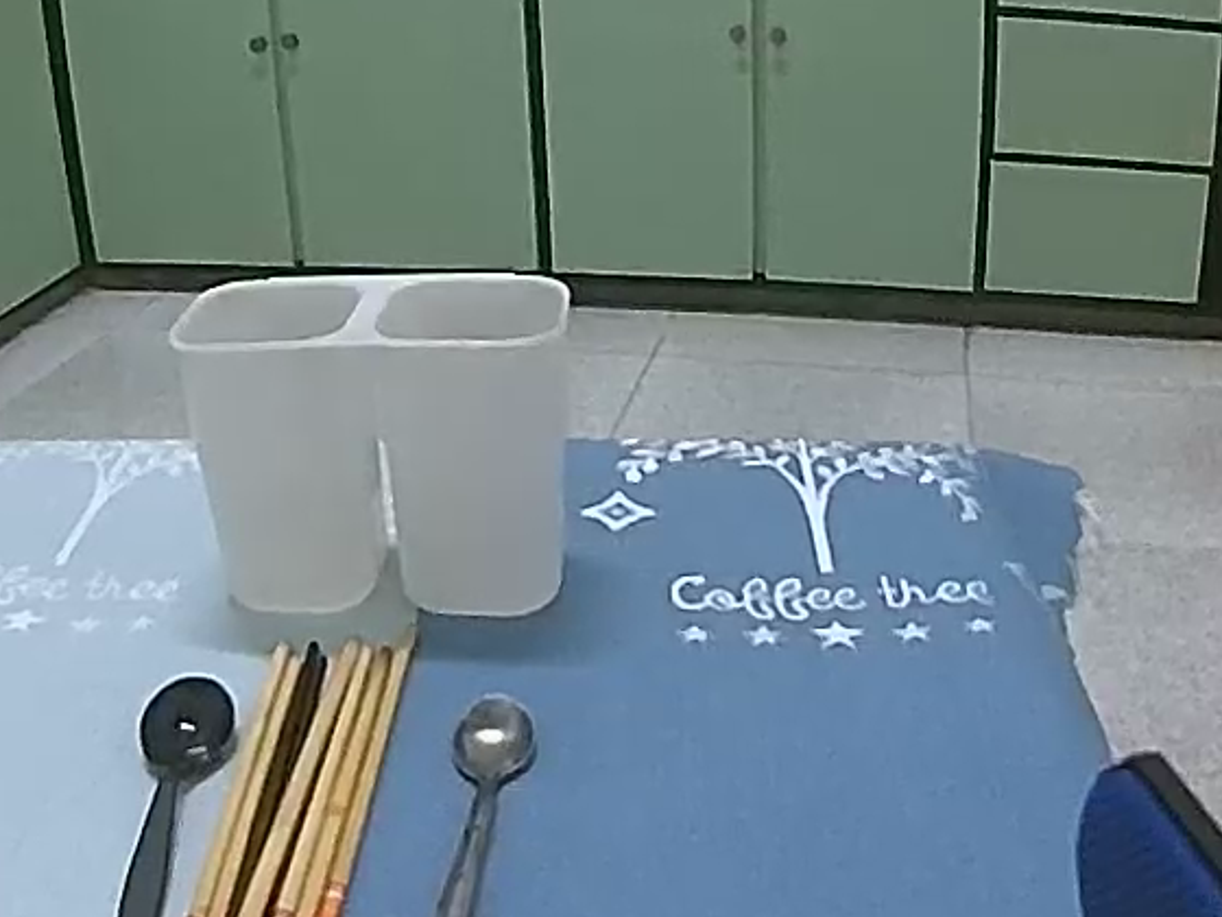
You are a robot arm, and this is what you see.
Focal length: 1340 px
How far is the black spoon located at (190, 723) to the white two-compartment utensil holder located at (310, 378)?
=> ~135 millimeters.
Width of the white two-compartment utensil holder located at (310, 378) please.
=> ~143 millimeters.
